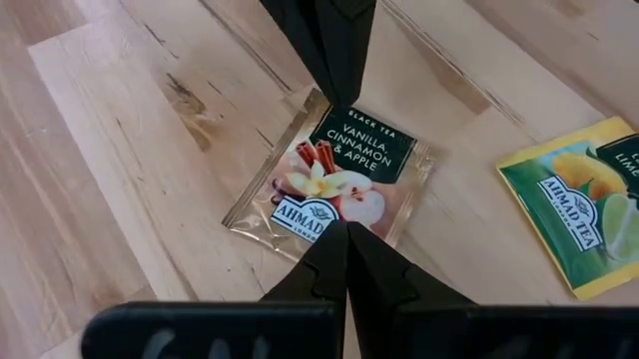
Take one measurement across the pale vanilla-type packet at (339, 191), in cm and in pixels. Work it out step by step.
Real size: about 6.5 cm
Edge pixels: (268, 157), (405, 222)
Apparent size = sqrt((405 - 268)^2 + (222 - 157)^2) = 152 px
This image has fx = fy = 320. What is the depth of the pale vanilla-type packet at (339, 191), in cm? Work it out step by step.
Distance = focal length * real size / apparent size = 320 * 6.5 / 152 = 13.7 cm
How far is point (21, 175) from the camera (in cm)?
13.6
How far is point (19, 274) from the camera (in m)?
0.120
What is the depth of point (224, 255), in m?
0.126
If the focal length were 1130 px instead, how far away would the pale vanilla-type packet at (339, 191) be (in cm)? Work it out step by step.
Distance = focal length * real size / apparent size = 1130 * 6.5 / 152 = 48.3 cm
